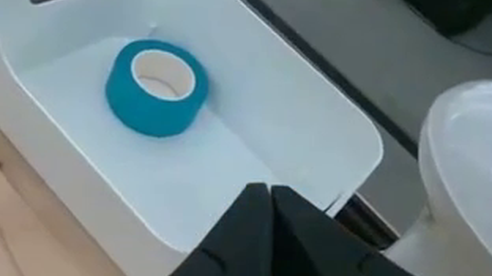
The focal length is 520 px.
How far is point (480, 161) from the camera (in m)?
0.160
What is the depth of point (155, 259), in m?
0.230
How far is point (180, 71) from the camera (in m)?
0.333
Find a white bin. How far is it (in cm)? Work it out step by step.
Pixel: (149, 188)
Edges: (51, 189), (252, 14)
Size in pixels = sqrt((252 - 51)^2 + (189 - 14)^2) = 267 px
Real size ≈ 15.2 cm
Depth = focal length * real size / size in pixels = 520 * 15.2 / 267 = 29.6 cm
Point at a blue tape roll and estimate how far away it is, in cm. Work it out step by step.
Pixel: (155, 89)
Edges: (135, 130), (178, 45)
Size in pixels = sqrt((178 - 135)^2 + (130 - 45)^2) = 95 px
Real size ≈ 6.4 cm
Depth = focal length * real size / size in pixels = 520 * 6.4 / 95 = 35.0 cm
